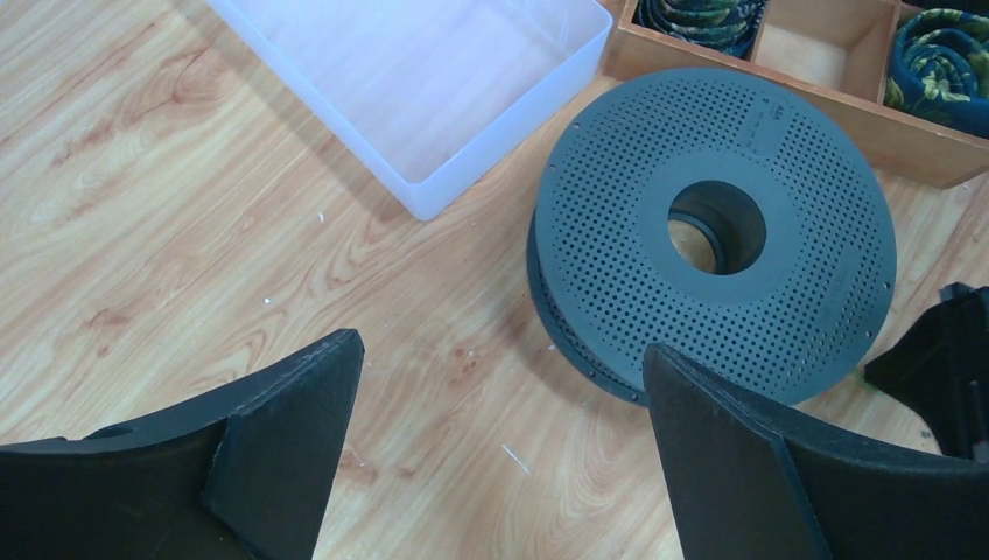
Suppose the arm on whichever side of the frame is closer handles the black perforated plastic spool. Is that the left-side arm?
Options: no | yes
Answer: no
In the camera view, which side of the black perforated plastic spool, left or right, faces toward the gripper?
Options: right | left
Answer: left
